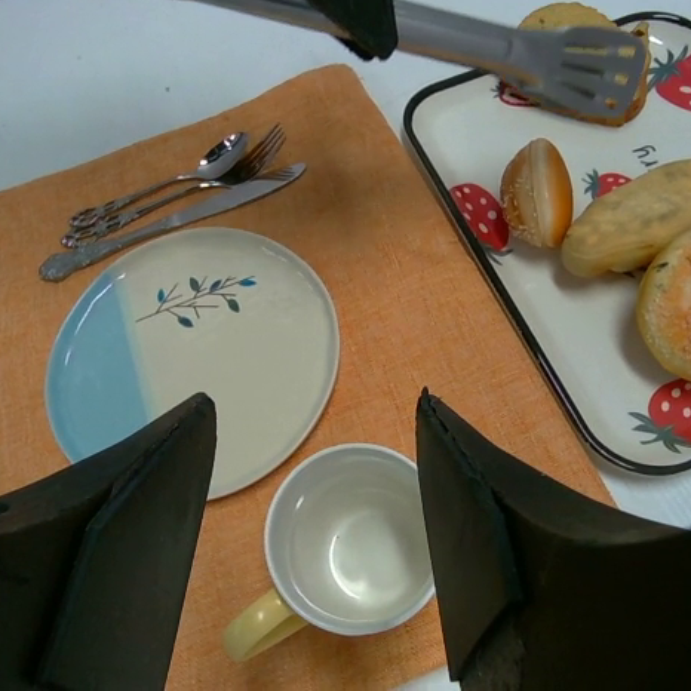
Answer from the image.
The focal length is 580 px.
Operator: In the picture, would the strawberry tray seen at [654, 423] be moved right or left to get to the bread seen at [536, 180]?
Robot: Left
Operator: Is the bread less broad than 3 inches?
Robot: Yes
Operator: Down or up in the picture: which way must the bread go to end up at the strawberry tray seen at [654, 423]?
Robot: Down
